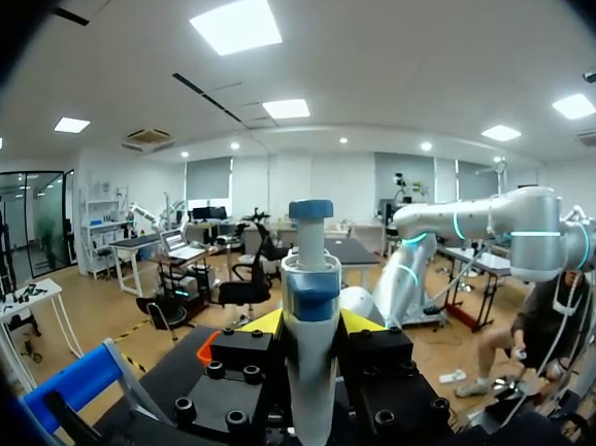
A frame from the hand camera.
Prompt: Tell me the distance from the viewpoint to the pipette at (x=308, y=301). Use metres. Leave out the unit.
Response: 0.078

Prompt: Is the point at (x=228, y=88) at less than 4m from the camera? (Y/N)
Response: Y.

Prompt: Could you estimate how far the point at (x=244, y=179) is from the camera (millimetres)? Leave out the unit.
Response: 5293

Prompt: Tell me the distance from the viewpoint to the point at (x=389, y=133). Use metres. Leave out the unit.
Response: 3.516

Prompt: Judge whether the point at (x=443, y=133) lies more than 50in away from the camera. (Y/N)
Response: Y.

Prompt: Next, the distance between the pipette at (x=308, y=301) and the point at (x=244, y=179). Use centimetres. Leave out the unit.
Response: 549.5

